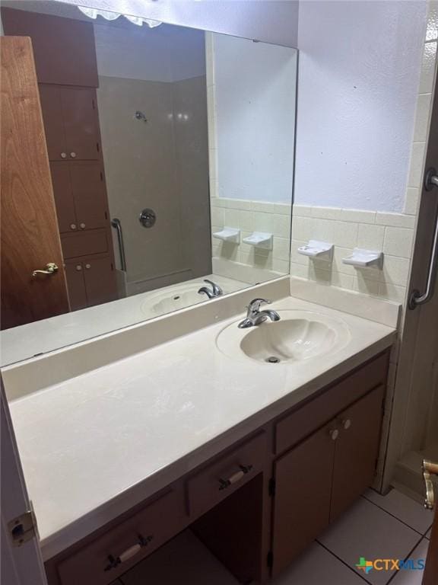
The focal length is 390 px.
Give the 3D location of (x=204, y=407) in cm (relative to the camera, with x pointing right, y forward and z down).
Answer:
(-4, 103, 30)

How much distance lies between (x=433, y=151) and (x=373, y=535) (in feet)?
4.69

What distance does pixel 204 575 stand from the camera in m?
1.39

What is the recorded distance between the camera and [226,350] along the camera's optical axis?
1.34 metres

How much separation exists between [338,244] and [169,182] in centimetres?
71

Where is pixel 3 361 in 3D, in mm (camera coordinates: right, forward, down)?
(-594, 1087, 190)

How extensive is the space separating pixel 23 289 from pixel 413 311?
4.40 ft

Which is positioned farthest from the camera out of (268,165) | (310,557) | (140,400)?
(268,165)

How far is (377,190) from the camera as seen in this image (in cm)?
143

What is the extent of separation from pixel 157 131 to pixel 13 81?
1.53 ft

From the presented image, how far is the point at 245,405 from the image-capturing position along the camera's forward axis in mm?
1029

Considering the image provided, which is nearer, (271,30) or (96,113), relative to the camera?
(96,113)

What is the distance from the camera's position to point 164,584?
4.50 ft

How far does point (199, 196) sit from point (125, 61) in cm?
53

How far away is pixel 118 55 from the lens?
122 centimetres

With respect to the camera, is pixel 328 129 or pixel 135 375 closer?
pixel 135 375

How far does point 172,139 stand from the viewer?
55.6 inches

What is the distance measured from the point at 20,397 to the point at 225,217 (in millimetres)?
1060

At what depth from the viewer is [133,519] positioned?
84cm

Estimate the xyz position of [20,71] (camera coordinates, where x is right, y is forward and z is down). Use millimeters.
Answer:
(-509, 1014, -566)

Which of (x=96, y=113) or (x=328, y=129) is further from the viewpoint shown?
(x=328, y=129)

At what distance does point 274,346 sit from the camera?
1.58 meters

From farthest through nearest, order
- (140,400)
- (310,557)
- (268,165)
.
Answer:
1. (268,165)
2. (310,557)
3. (140,400)
